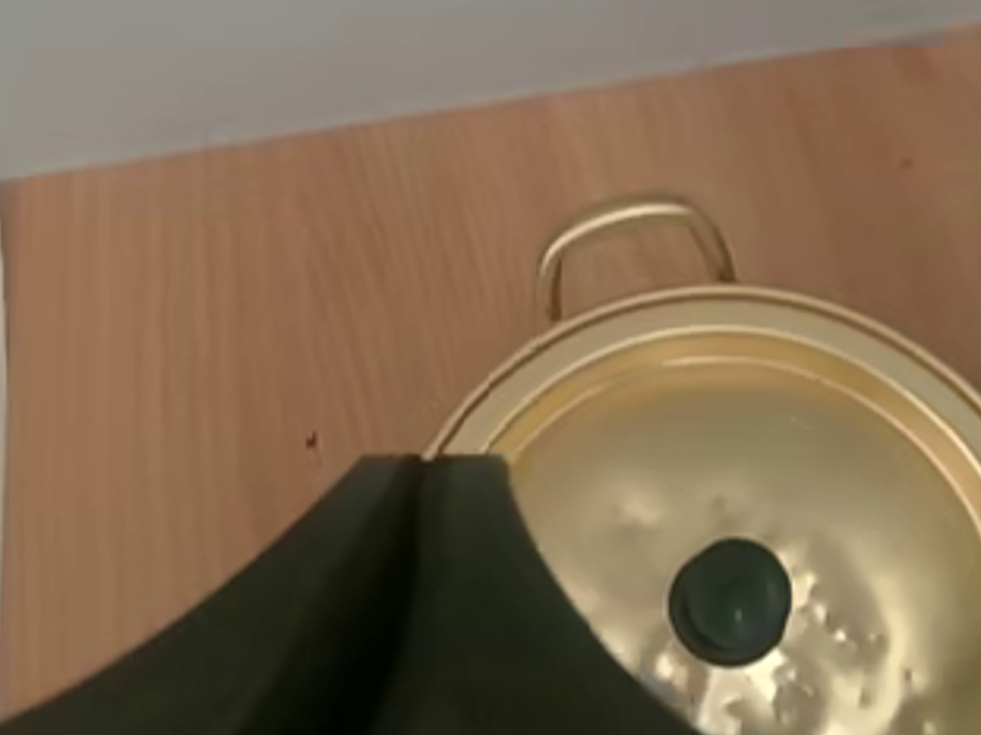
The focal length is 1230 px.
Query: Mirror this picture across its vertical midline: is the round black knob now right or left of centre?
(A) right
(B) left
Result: (B) left
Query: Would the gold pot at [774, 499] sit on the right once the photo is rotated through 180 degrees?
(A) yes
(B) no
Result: (B) no
